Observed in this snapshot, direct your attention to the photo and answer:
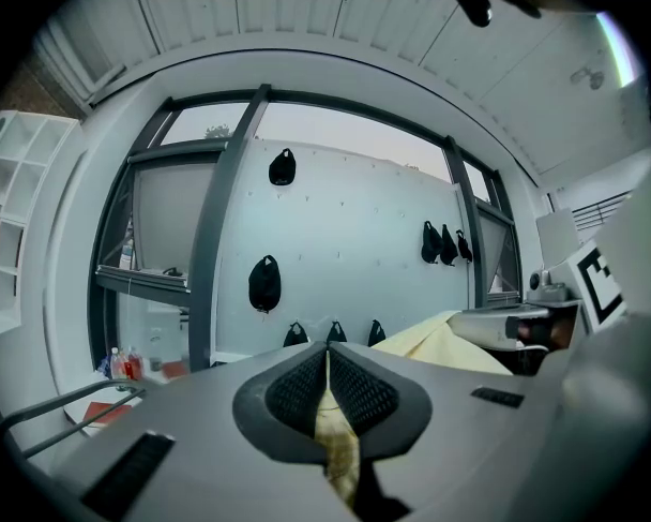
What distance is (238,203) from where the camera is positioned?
75.3 centimetres

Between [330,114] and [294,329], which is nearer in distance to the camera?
[294,329]

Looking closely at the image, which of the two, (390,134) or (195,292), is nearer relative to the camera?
(195,292)

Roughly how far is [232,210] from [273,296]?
0.484 metres

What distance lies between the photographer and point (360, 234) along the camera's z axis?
848 mm

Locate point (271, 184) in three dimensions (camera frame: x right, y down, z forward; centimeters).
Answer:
(-29.1, -41.0, 80.0)

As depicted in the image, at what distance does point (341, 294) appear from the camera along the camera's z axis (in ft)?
2.567

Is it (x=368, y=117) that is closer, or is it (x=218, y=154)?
(x=218, y=154)

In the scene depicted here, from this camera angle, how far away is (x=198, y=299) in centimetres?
57.7

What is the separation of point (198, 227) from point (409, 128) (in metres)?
1.738

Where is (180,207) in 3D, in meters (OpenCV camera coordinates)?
(-0.842, -0.311, 0.728)

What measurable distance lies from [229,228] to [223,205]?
0.391 feet

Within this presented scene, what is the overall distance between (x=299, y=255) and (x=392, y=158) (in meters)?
0.977

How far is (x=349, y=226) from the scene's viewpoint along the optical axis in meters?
0.843

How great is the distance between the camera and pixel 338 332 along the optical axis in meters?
0.717

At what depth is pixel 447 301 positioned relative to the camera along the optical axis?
2.955 ft

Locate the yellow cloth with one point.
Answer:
[338,441]

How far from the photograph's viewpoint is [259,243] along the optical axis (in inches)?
29.42
